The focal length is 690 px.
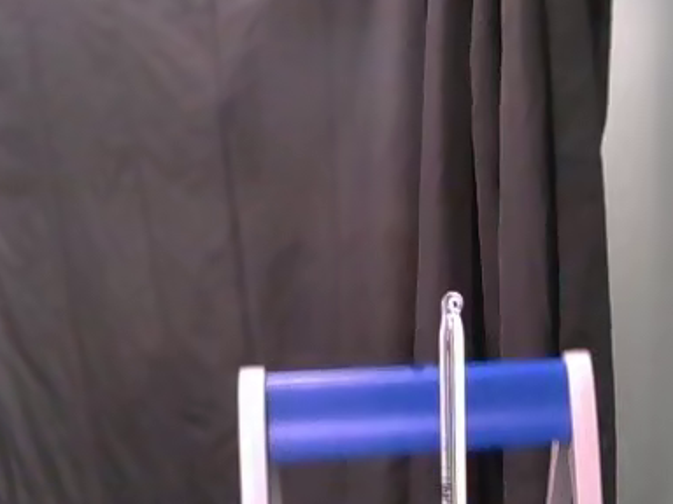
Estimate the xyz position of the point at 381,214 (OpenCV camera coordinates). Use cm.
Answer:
(7.8, -6.3, 119.6)

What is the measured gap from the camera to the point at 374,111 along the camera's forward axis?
47.26 inches

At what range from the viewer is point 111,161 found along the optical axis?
136.3 cm

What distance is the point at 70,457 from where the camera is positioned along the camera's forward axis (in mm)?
1432

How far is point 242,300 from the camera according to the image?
131.4 cm

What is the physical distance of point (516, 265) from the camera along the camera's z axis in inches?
35.54

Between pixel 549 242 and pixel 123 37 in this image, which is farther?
pixel 123 37

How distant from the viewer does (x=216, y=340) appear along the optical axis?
1333 mm

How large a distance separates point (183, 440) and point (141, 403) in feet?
0.362

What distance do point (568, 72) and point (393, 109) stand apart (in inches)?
13.90

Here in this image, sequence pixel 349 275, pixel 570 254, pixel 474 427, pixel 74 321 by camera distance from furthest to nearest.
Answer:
pixel 74 321 > pixel 349 275 > pixel 570 254 > pixel 474 427

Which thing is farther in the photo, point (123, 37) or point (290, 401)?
point (123, 37)

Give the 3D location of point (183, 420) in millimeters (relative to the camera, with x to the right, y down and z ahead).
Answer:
(-299, 333, 1368)

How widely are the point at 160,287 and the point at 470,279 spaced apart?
24.05 inches

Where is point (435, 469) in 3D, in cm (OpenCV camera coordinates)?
(15.8, 35.1, 107.6)

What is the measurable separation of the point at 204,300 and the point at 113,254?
0.202 metres

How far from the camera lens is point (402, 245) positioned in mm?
1175

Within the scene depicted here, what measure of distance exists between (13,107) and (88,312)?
0.417m

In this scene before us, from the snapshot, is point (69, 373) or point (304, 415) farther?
point (69, 373)

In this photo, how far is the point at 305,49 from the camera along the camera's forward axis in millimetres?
1247

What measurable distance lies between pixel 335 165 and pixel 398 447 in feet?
2.499

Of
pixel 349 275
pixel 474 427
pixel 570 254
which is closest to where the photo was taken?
pixel 474 427

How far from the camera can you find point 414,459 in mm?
1109
